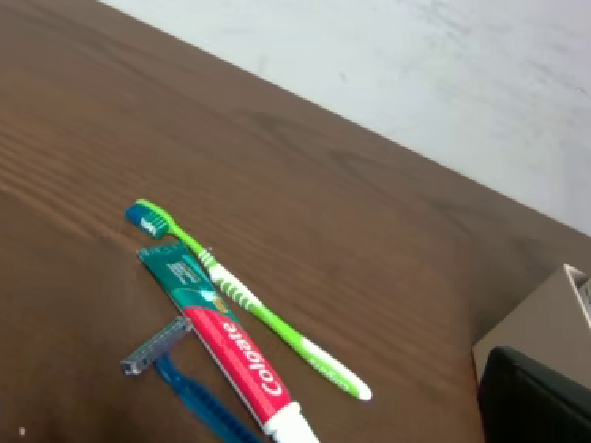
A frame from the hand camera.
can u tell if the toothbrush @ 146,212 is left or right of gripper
Left.
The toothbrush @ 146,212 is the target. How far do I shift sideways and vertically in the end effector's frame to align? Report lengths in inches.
Left 2.0 inches, down 3.3 inches.
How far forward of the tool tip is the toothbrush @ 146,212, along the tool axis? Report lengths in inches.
8.8 inches.
